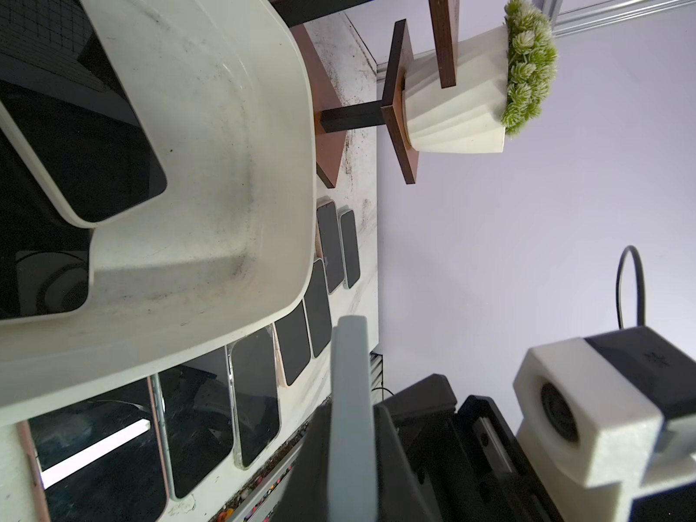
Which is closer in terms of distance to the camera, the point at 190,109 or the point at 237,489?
the point at 190,109

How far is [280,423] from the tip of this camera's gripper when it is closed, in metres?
0.370

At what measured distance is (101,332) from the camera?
0.214 metres

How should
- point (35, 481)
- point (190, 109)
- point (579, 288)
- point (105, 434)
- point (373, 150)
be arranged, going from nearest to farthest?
point (35, 481) < point (105, 434) < point (190, 109) < point (579, 288) < point (373, 150)

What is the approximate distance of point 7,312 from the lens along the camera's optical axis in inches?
7.01

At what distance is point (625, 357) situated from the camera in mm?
106

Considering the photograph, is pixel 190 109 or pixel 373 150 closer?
pixel 190 109

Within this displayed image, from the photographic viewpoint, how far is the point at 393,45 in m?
0.388

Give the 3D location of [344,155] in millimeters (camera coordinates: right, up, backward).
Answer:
(-6, 210, -618)

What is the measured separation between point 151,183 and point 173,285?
0.286ft

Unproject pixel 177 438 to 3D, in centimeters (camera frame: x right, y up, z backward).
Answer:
(-15.7, -15.4, -27.7)

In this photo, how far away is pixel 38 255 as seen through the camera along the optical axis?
0.190m

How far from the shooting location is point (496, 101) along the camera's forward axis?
0.327 metres

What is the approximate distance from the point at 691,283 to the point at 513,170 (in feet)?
1.290

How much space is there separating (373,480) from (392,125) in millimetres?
378

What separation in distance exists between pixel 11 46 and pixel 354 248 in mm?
532

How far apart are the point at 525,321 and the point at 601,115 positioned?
44.3 centimetres

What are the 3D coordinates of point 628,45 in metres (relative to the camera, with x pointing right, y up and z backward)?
(0.561, 0.404, -0.566)

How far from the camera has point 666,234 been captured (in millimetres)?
570

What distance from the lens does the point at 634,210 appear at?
0.586m

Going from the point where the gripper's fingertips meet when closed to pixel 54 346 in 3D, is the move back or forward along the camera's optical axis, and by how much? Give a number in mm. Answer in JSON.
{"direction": "forward", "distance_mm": 91}

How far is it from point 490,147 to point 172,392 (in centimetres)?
43.6

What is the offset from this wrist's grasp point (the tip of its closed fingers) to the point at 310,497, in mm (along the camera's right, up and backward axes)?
(-10, 3, 34)

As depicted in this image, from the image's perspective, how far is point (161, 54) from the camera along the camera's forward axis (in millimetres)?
264

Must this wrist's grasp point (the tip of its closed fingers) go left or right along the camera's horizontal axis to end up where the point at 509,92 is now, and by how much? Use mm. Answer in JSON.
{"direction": "right", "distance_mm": 173}

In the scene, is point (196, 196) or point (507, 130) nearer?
point (196, 196)

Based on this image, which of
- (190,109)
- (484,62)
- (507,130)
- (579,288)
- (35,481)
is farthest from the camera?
(579,288)
